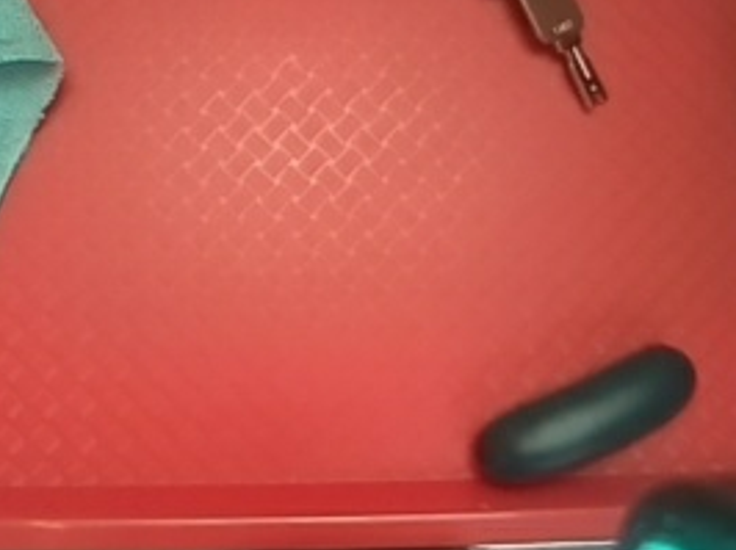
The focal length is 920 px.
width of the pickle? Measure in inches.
Close to 1 inch.
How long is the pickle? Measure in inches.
My estimate is 3 inches.
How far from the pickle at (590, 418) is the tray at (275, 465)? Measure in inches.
Straight line: 4 inches.
